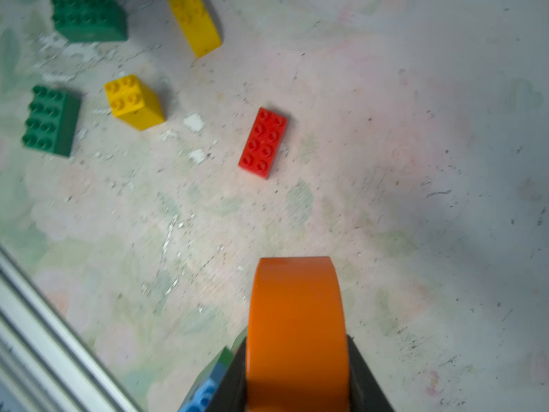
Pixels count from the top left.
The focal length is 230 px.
Using depth, how far is point (466,122) from point (524,80)? No need to be exact. Answer: 9 cm or so.
Distance of point (212,171) from the lens? No need to be exact. Answer: Looks like 27 cm.
distance point (276,109) and point (212,171)
No need to be exact. Answer: Straight line: 10 cm.
Distance of point (466,122) from the lens? No need to be exact. Answer: I'd estimate 26 cm.
Could you estimate how far point (119,330) is from the camera? No need to be exact. Answer: Somewhere near 27 cm.
how far away is point (226,37) from the camera in this shot
No need to be exact. Answer: 28 cm, roughly.
